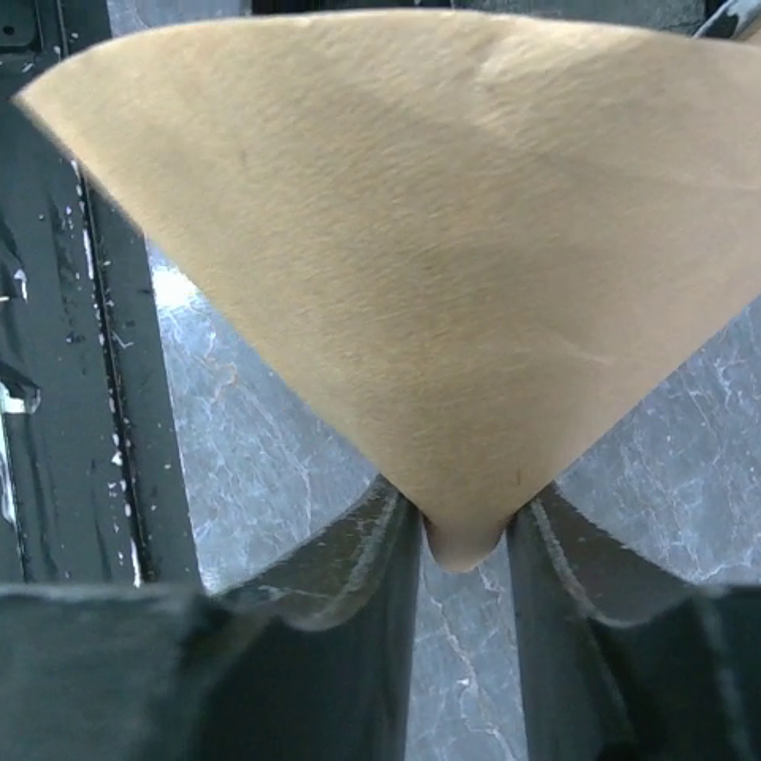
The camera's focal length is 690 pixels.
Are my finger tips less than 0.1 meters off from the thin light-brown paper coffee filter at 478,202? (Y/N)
Y
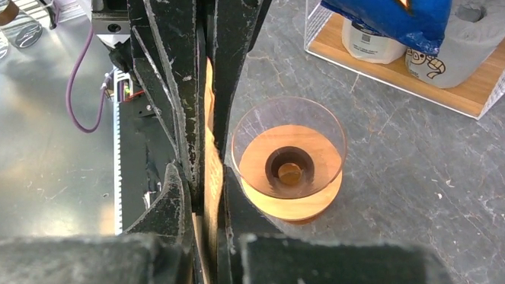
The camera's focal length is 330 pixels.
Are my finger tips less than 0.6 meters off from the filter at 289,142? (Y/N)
Y
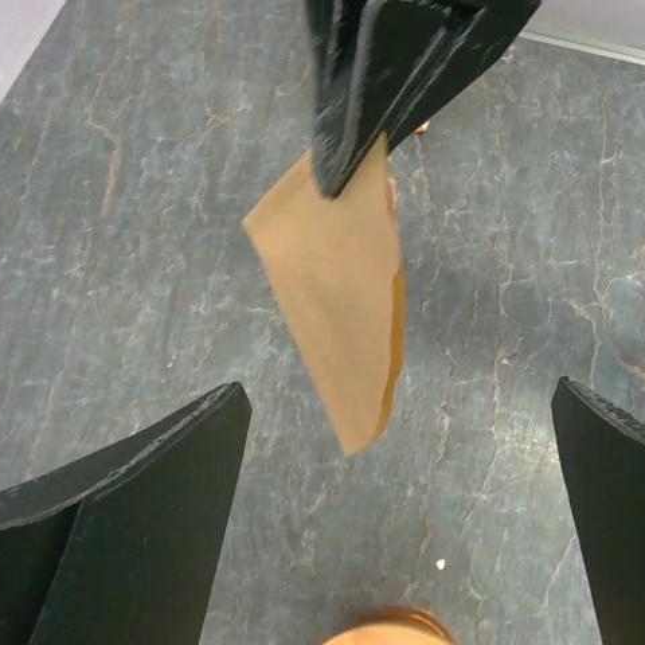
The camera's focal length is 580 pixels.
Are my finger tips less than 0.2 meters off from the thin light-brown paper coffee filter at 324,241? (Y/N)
Y
